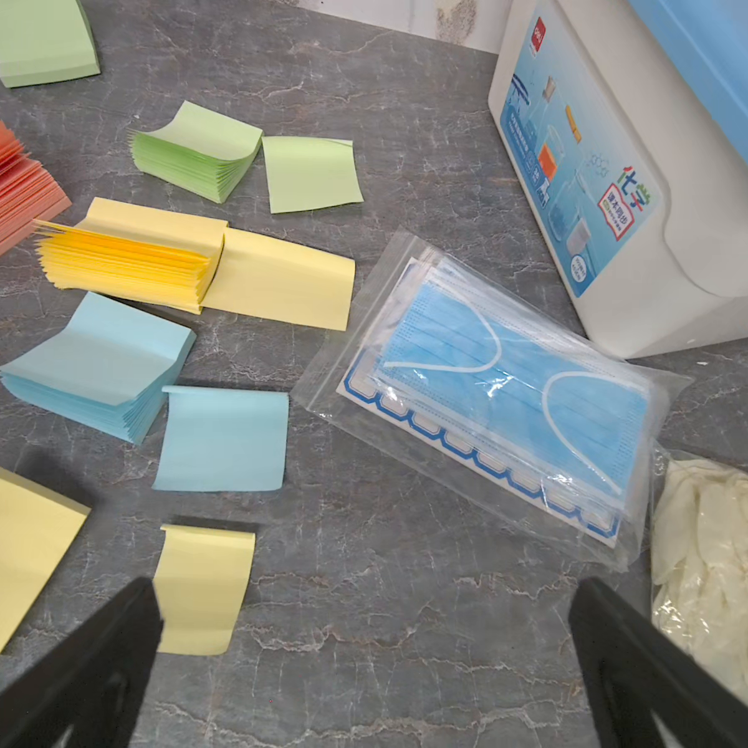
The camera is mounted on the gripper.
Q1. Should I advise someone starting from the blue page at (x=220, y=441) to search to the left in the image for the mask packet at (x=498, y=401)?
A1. no

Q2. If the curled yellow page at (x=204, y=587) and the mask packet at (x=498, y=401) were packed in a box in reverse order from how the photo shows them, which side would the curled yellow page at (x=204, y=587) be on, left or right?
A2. right

